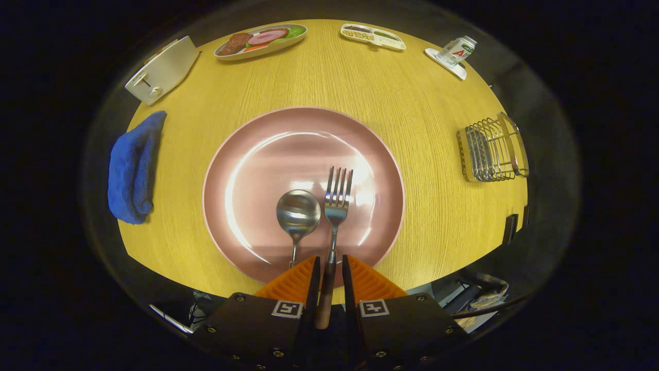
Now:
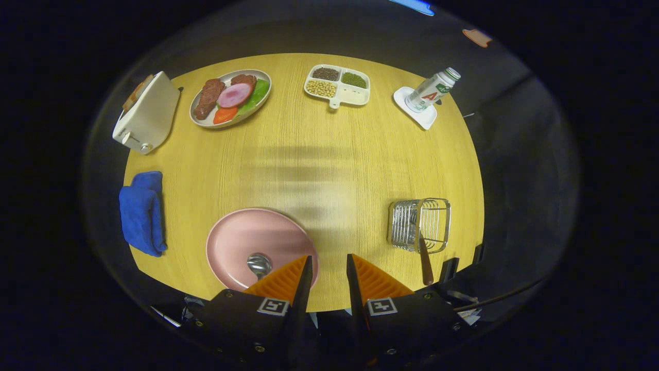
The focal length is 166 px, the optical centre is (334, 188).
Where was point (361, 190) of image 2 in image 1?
[427, 113]
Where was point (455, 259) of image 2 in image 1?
[515, 216]
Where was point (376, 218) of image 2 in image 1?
[450, 146]
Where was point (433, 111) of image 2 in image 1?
[463, 69]
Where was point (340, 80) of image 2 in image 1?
[373, 33]
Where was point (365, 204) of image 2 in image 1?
[436, 128]
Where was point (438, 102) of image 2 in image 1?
[462, 65]
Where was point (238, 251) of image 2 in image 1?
[260, 195]
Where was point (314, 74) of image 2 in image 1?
[347, 28]
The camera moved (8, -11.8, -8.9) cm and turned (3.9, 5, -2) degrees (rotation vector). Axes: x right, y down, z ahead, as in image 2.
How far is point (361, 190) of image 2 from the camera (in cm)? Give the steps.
In image 1: (427, 113)
Lens distortion: too large to triangulate
Depth ≈ 30.9 cm
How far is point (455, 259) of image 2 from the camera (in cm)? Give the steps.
In image 1: (515, 216)
Lens distortion: too large to triangulate
Depth ≈ 31.0 cm
